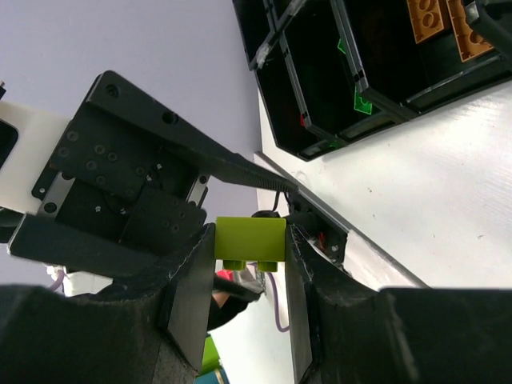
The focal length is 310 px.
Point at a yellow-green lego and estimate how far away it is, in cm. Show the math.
Position in the image: (244, 239)
Endpoints: (249, 261), (251, 218)
Apparent size = sqrt((251 - 249)**2 + (261 - 218)**2) = 43 px
Actual size ~ 1.9 cm
Distance from the camera = focal length * actual size / apparent size = 310 * 1.9 / 43 = 13.7 cm
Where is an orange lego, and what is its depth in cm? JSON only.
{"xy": [429, 15], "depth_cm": 29.4}
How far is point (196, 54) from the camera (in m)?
0.682
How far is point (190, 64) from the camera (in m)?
0.686
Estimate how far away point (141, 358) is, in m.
0.063
